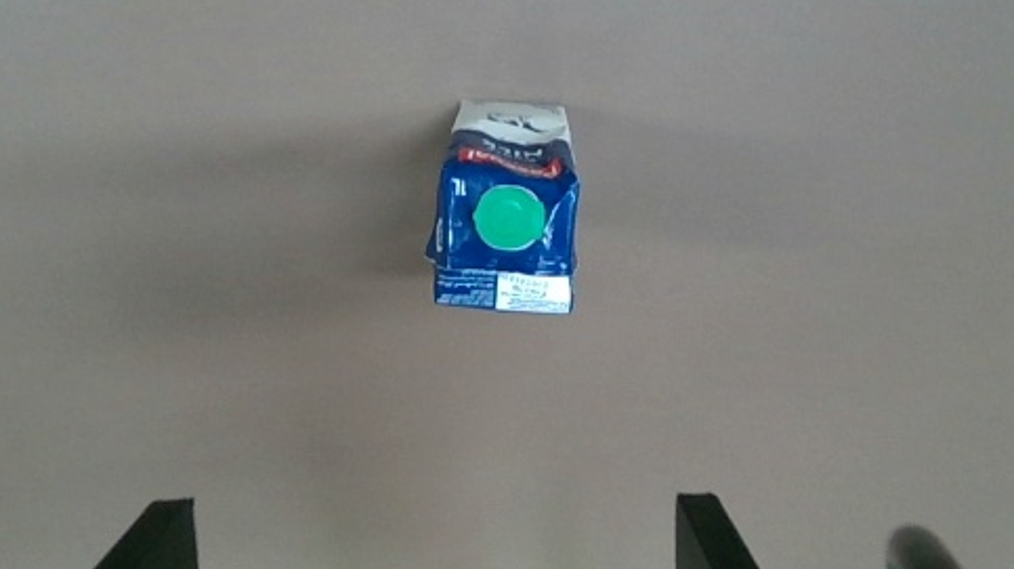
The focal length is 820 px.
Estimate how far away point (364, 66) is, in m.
0.58
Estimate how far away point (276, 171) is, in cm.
60.1
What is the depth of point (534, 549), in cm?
68.5
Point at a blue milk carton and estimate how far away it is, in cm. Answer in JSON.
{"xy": [500, 242], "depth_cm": 40.0}
